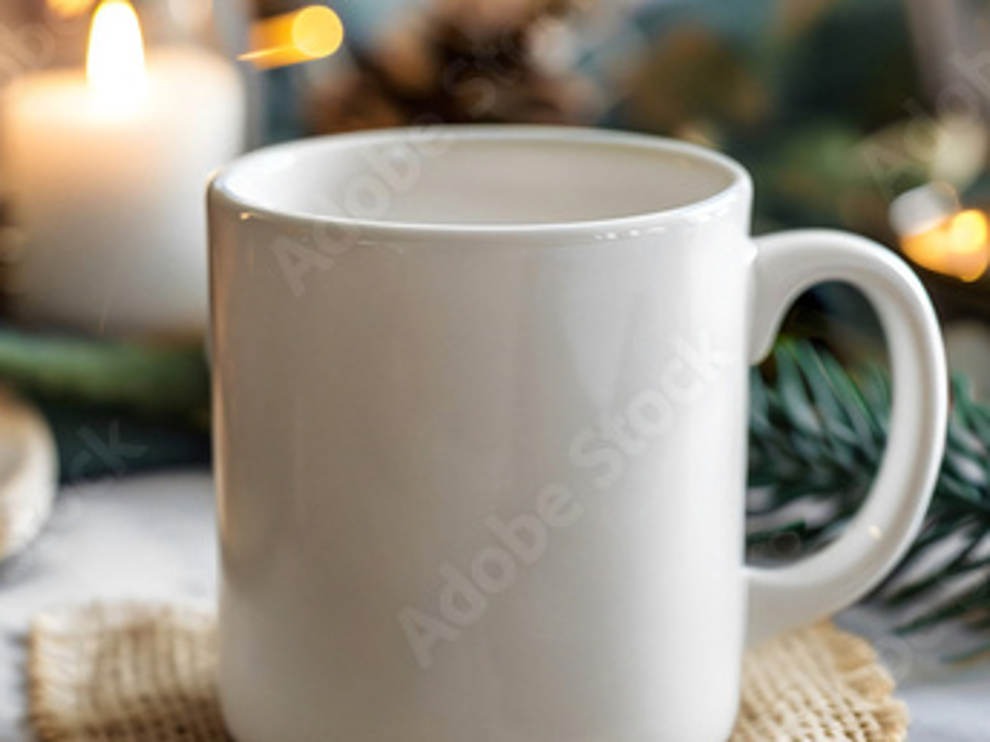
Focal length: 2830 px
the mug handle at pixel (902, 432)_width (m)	0.032
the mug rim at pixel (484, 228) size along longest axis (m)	0.081
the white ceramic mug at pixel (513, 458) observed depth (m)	0.411
